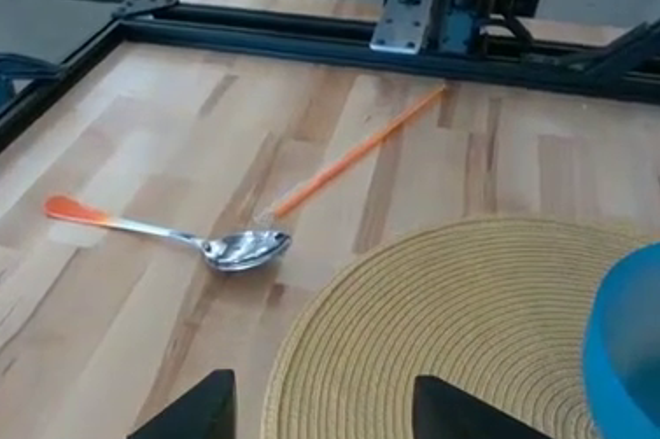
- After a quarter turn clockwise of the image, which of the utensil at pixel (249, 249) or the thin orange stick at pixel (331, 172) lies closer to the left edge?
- The utensil
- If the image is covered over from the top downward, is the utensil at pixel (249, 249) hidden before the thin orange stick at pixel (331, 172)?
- No
